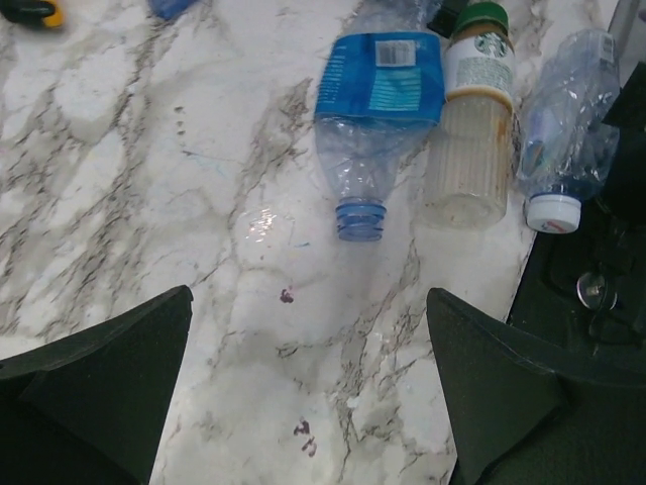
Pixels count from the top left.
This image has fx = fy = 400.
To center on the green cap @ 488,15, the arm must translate right.
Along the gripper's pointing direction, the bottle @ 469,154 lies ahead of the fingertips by 4.9 in.
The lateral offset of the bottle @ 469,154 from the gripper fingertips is 3.8 in right.
